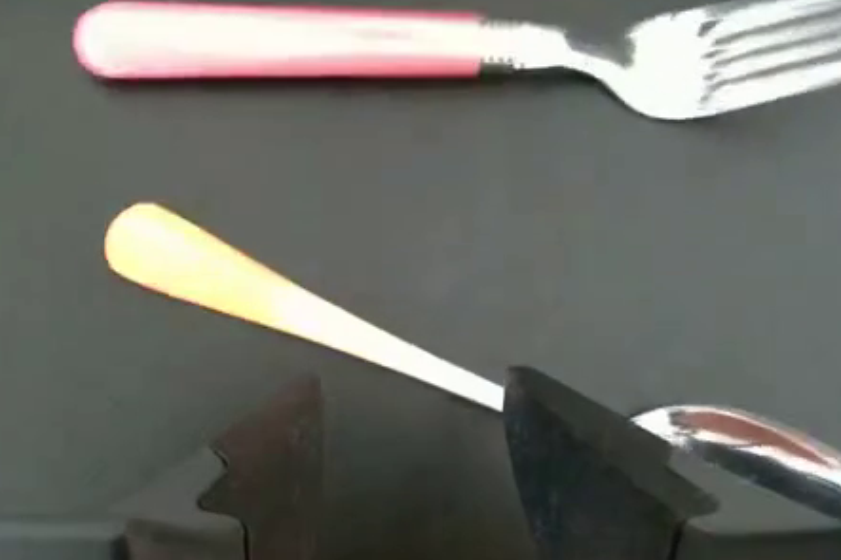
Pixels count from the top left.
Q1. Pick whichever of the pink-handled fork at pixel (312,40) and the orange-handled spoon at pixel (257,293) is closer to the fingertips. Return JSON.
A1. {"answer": "orange-handled spoon"}

